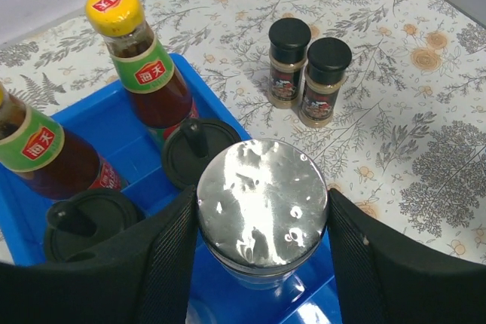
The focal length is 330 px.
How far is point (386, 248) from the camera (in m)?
0.081
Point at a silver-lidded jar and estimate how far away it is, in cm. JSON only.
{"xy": [262, 197], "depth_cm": 12.9}
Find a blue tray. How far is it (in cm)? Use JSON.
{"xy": [298, 306], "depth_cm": 25.0}
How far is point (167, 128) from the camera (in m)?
0.281
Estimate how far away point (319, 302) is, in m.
0.296
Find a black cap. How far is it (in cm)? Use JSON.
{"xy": [288, 32], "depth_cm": 30.8}
